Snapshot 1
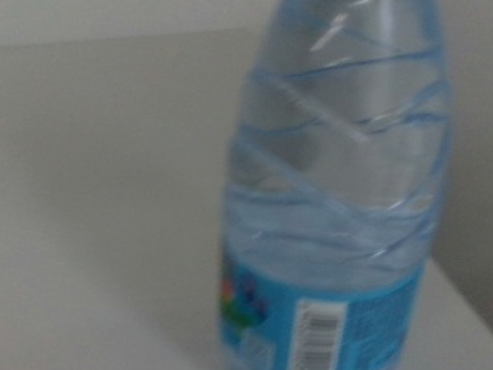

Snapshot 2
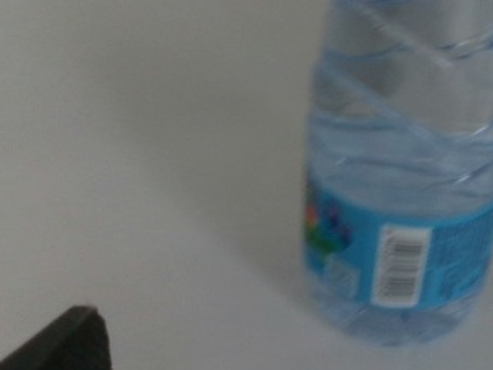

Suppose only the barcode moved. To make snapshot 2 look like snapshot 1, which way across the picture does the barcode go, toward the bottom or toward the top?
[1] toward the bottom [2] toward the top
1
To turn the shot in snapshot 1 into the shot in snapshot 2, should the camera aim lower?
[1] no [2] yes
2
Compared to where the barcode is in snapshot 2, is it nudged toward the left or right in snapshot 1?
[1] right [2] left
2
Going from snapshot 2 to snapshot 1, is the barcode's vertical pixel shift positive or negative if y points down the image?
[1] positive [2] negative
1
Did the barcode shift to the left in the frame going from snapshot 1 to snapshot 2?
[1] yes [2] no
2
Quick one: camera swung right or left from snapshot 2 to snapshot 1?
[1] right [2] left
1
